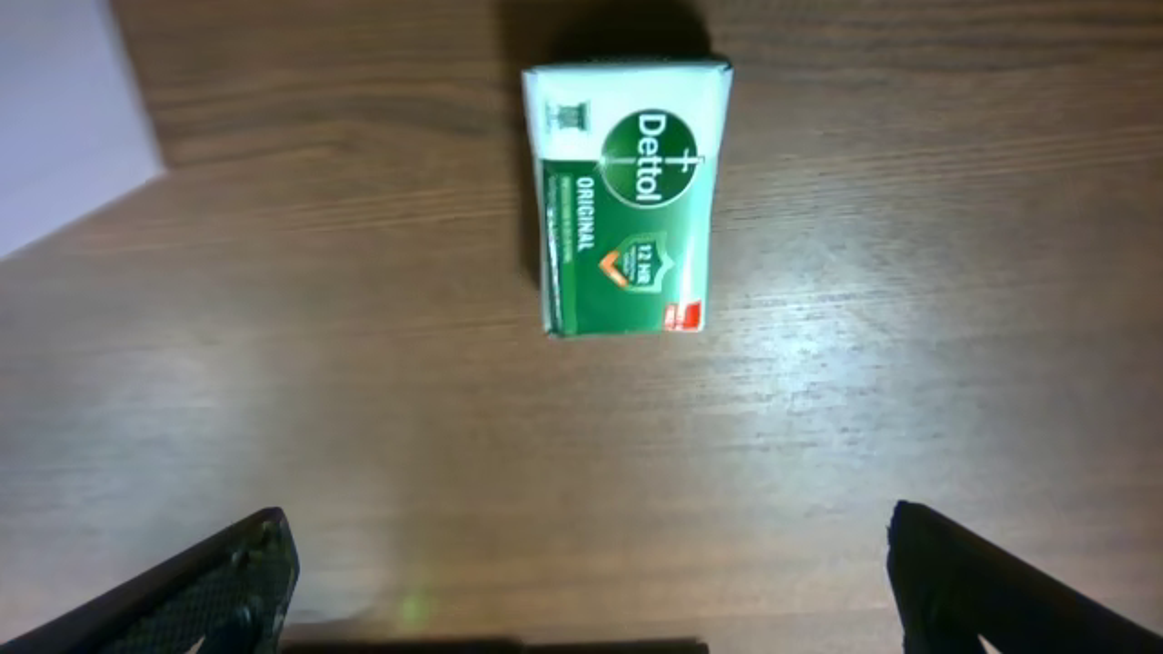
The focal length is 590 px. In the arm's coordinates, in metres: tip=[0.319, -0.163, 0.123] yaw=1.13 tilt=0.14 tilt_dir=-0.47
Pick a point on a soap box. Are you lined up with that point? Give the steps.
Soap box: pixel (629, 204)
Where the gripper would land: (579, 260)
Offset right in the picture ~ 0.014 m
Offset up in the picture ~ 0.019 m
Picture right, in the arm's axes = (cos(yaw), sin(yaw)) = (cos(1.13), sin(1.13)) = (0.427, 0.904)
Picture up, in the arm's axes = (-sin(yaw), cos(yaw)) = (-0.904, 0.427)
Move = offset right * picture right + offset up * picture up = 0.014 * (0.427, 0.904) + 0.019 * (-0.904, 0.427) = (-0.011, 0.021) m
Target = tip + move = (0.319, -0.163) + (-0.011, 0.021) = (0.308, -0.142) m
Length of the move = sqrt((-0.011)**2 + 0.021**2) = 0.024 m
Lined up (within 0.02 m)? 0.024 >= 0.02, so no
